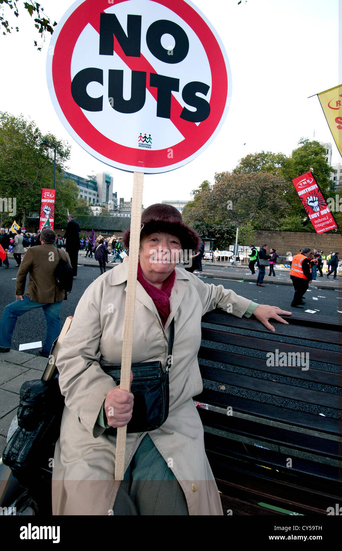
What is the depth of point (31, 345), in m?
4.535
